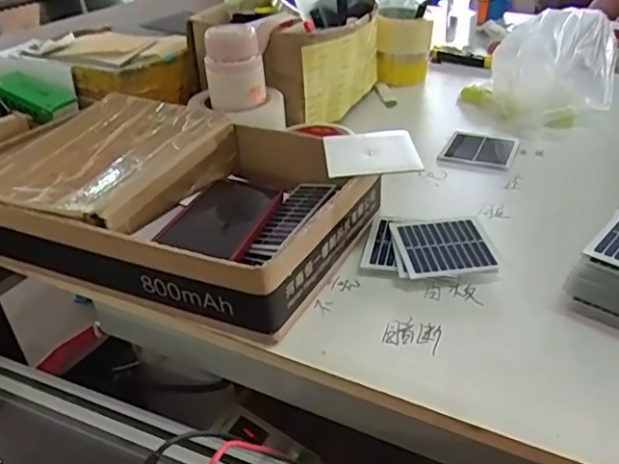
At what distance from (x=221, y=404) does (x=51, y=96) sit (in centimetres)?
42.5

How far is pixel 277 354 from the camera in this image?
0.461m

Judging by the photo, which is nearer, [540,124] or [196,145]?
[196,145]

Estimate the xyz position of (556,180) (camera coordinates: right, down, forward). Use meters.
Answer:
(0.311, -0.065, 0.713)

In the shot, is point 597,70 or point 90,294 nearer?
point 90,294

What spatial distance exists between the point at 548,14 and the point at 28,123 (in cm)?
64.4

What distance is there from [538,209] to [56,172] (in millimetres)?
549

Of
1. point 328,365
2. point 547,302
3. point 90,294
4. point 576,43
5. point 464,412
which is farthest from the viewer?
point 576,43

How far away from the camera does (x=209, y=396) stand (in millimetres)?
668

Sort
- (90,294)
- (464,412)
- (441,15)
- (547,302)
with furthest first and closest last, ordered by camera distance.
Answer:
(441,15) → (90,294) → (547,302) → (464,412)

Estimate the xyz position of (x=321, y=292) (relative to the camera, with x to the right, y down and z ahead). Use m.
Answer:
(0.011, 0.054, 0.521)

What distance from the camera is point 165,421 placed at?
1.615ft

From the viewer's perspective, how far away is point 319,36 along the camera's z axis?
726mm

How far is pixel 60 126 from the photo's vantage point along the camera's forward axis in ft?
2.226

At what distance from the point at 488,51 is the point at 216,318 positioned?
84.0 cm

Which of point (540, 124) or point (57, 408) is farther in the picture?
point (540, 124)

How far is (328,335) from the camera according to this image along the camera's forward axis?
0.472m

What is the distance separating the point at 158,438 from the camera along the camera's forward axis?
18.71 inches

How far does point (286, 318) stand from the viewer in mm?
463

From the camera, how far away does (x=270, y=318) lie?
456 mm

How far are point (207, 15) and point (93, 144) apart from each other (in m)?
0.285

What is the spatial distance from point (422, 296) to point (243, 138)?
0.283m

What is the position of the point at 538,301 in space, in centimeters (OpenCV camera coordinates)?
(20.1, 6.1, 49.9)
